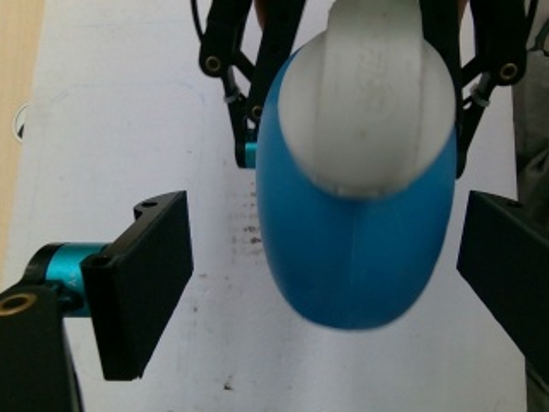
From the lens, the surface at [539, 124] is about 35.4 centimetres away.
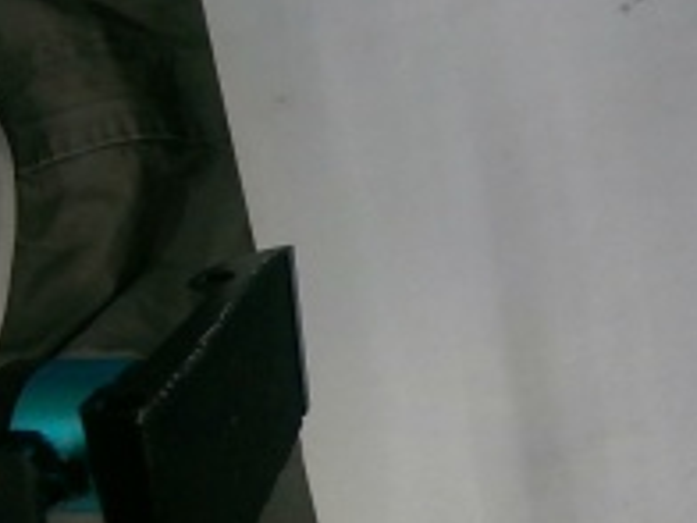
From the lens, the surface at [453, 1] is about 22.7 centimetres away.
